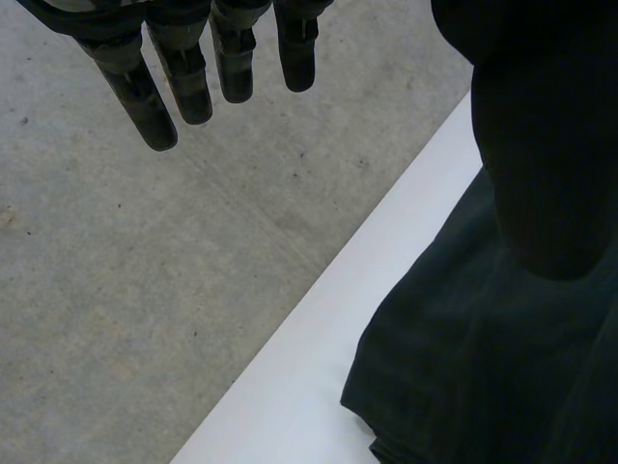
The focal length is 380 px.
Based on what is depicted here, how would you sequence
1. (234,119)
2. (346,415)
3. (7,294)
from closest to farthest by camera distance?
(346,415) → (7,294) → (234,119)

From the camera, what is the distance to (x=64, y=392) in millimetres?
533

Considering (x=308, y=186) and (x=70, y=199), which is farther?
(x=308, y=186)

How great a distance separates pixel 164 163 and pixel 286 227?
0.222 metres

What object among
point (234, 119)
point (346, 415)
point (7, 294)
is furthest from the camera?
point (234, 119)

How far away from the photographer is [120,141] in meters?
0.576

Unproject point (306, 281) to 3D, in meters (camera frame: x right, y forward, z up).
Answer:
(-0.006, 0.666, -0.081)

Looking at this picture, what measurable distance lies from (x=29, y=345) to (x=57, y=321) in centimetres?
4.5

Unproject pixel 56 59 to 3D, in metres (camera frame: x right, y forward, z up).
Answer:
(-0.373, 0.553, 0.259)

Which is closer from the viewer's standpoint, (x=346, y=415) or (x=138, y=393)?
(x=346, y=415)

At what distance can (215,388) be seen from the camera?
60.3cm

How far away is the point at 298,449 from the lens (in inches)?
13.44

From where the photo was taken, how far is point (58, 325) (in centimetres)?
53.5

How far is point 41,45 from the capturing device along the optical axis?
0.548m

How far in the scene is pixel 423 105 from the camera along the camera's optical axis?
77.5 centimetres

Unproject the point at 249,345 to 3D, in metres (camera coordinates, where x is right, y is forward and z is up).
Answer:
(-0.100, 0.625, -0.182)

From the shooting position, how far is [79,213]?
1.812ft

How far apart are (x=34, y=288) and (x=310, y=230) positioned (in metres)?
0.423

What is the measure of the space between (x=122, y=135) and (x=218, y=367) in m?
0.393

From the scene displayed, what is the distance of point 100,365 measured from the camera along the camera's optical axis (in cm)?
55.1

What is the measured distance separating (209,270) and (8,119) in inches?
13.84

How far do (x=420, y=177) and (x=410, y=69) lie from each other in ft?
0.889

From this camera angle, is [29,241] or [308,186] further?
[308,186]
